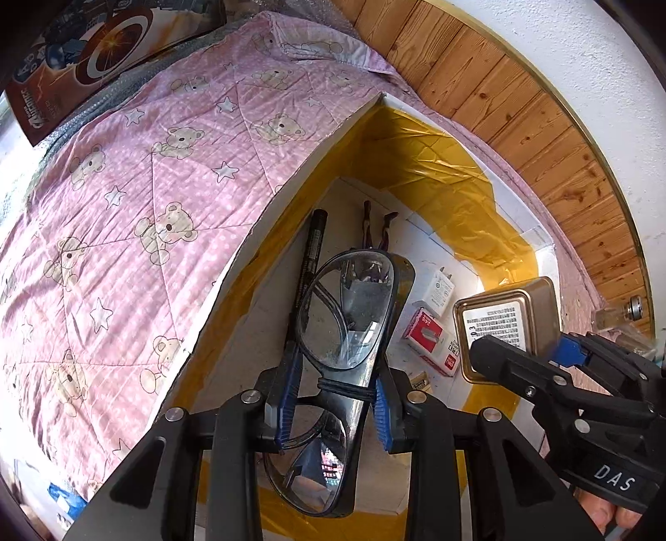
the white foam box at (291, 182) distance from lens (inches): 4.5
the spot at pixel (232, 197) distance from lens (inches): 9.1
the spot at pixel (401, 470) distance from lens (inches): 7.8
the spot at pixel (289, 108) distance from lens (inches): 11.5
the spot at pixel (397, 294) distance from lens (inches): 4.3
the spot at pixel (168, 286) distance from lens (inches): 7.4
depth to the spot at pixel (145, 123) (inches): 8.3
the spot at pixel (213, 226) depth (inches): 8.5
